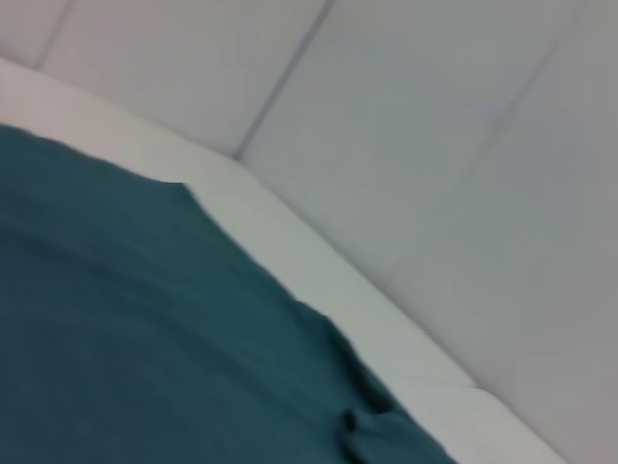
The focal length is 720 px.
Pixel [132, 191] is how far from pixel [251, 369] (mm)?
Looks like 291 mm.
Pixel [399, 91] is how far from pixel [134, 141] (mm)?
Looks like 409 mm.
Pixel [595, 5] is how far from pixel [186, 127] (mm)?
Looks like 626 mm.
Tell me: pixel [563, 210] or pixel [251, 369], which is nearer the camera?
Pixel [251, 369] is the nearer one.
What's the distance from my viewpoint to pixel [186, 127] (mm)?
That's 1166 mm.
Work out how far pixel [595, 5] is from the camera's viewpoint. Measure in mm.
942 mm or so.
